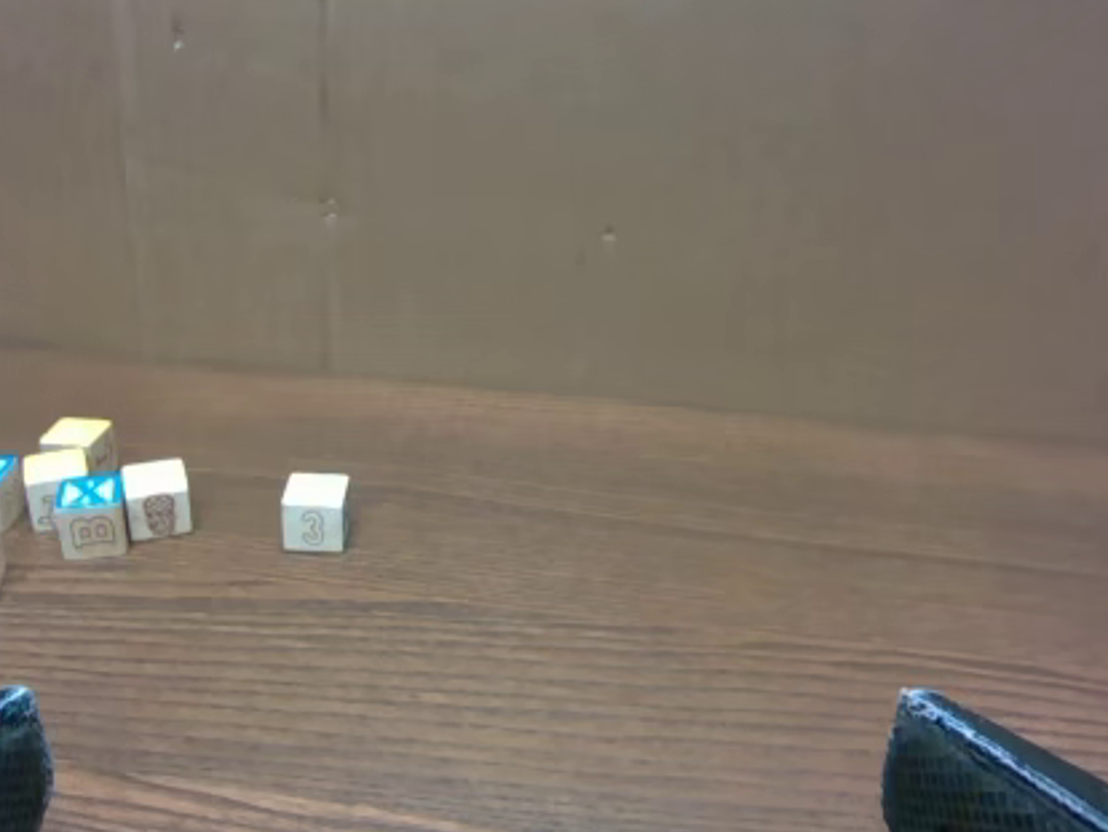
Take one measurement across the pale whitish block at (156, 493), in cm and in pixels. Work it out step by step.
Physical size: about 3.9 cm
Edges: (153, 460), (161, 535)
Apparent size = sqrt((161 - 153)^2 + (535 - 460)^2) = 75 px
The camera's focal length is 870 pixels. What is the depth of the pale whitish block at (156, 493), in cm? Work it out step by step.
Depth = focal length * physical size / apparent size = 870 * 3.9 / 75 = 45.2 cm
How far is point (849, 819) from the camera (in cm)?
30.7
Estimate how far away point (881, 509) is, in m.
0.505
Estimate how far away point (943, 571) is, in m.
0.451
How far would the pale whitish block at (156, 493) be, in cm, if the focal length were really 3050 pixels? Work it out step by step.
Depth = focal length * physical size / apparent size = 3050 * 3.9 / 75 = 158.6 cm
